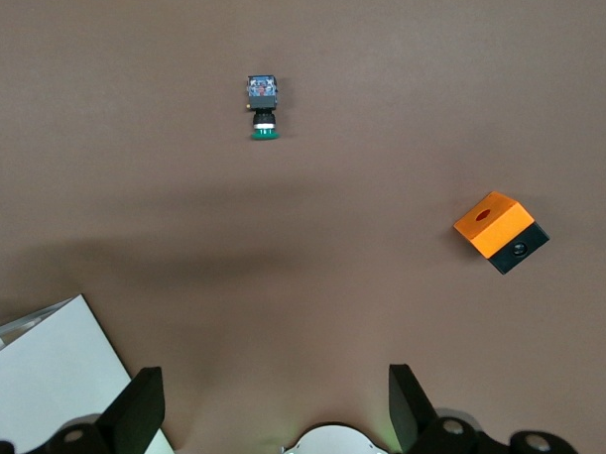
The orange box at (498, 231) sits 46.7 cm from the camera.
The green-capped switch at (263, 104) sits 49.1 cm from the camera.
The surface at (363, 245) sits 56.1 cm from the camera.
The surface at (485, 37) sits 47.4 cm from the camera.
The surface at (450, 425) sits 10.3 cm from the camera.
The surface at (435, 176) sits 52.6 cm from the camera.
